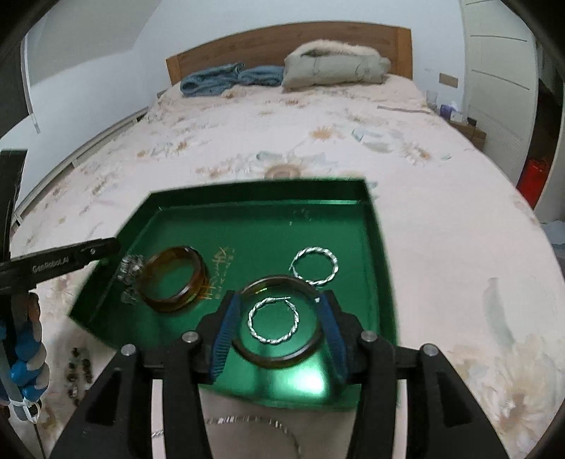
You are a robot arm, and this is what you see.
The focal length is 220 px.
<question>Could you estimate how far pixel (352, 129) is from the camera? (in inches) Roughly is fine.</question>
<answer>About 17in.</answer>
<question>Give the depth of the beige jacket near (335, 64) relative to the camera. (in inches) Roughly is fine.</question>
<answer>About 29in.</answer>
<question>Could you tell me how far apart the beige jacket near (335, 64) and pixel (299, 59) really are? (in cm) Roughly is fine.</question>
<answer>Looks like 19cm.</answer>
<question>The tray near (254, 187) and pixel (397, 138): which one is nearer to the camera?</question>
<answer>The tray near (254, 187) sits closer.</answer>
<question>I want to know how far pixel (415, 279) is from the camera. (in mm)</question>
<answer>I'd say 159mm.</answer>
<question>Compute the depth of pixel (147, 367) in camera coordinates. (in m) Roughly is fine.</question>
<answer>The camera is 0.06m from pixel (147, 367).</answer>
